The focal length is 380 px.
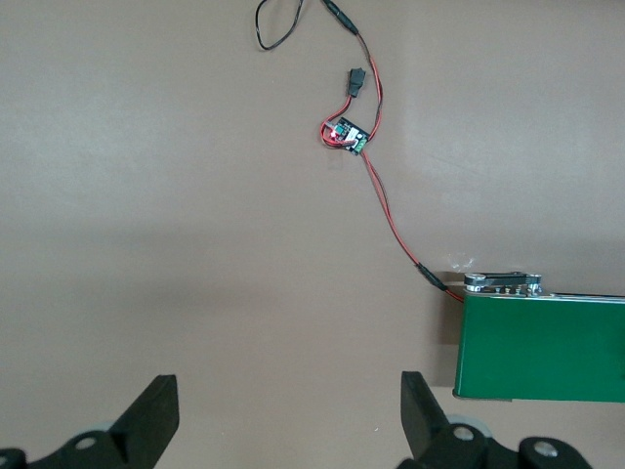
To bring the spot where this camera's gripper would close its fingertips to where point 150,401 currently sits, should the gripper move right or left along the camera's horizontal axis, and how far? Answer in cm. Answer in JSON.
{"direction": "left", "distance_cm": 4.5}

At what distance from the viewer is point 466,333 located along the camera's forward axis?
1.728 ft

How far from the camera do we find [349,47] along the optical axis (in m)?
0.535

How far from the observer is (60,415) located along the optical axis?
1.981 ft

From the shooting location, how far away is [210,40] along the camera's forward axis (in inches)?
20.91

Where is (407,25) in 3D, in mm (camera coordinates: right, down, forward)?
(131, -302, 533)

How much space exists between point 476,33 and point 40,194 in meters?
0.677

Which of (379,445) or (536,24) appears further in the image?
(379,445)

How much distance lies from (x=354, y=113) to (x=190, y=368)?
46.6 cm

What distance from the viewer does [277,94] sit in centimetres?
54.2

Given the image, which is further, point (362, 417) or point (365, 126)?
point (362, 417)

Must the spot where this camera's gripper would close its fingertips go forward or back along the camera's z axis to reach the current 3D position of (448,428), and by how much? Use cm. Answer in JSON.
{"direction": "back", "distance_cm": 5.5}

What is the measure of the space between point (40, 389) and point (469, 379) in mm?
660

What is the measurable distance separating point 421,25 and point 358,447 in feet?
2.156

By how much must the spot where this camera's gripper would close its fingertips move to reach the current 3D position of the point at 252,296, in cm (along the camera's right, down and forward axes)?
(-8.7, 2.7, 41.9)

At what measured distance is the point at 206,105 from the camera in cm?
54.3

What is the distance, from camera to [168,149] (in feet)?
1.805

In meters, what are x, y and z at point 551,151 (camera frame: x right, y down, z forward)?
(0.351, -0.129, 0.559)

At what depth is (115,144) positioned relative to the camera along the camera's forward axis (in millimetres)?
548

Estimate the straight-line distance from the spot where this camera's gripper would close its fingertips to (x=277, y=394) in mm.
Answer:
483

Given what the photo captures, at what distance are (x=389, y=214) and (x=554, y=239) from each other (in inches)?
10.23

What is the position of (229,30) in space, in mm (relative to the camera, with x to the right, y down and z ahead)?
(-122, -293, 530)

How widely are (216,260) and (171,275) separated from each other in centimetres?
7.3

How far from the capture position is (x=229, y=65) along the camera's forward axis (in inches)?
21.10

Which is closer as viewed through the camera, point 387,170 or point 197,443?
point 387,170
